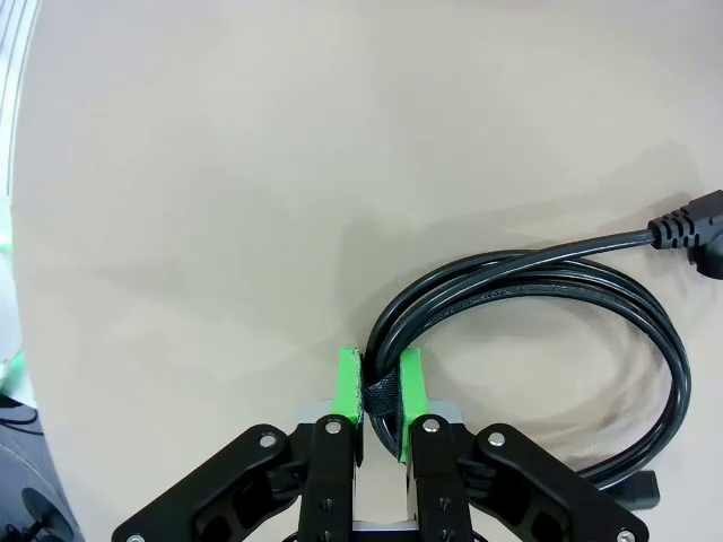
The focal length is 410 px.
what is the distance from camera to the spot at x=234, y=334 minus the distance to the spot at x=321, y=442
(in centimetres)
7 cm
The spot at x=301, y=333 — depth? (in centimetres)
17 cm
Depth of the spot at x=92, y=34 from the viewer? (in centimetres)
15 cm
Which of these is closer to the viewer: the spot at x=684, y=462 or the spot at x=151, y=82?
the spot at x=151, y=82
